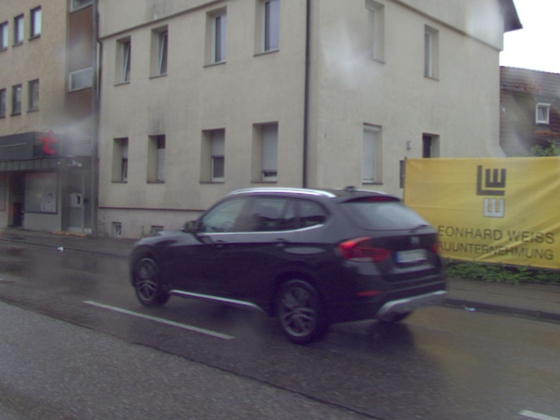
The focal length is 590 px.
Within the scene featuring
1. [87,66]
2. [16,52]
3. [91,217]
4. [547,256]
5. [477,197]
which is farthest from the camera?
[16,52]

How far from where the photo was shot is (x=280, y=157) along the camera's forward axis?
12937 mm

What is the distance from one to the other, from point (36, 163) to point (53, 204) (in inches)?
79.7

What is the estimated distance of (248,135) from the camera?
44.8 ft

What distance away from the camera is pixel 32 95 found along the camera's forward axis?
22.5m

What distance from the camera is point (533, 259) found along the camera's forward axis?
9271 mm

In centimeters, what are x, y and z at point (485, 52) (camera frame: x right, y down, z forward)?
(655, -488, 1826)

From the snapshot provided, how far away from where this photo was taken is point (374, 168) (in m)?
14.1

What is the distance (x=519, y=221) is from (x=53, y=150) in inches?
626

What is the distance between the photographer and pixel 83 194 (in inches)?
776

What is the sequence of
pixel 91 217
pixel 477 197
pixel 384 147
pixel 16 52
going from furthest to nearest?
pixel 16 52
pixel 91 217
pixel 384 147
pixel 477 197

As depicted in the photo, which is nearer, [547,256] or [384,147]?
[547,256]

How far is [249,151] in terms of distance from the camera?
13.7 m

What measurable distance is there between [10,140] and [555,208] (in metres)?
18.3

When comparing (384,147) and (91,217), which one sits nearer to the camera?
(384,147)

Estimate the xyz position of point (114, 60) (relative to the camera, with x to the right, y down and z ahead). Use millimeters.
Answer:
(-5088, -4488, 17995)

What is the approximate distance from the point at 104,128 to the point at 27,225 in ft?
20.9

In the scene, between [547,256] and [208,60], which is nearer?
[547,256]

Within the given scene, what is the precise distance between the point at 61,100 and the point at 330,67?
1187 cm

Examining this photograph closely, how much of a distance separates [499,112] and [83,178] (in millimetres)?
13947

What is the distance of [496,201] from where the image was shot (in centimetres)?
981

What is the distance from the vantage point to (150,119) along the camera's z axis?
54.1 feet

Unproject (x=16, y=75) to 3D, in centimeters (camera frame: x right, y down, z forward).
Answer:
(-1037, -517, 2318)
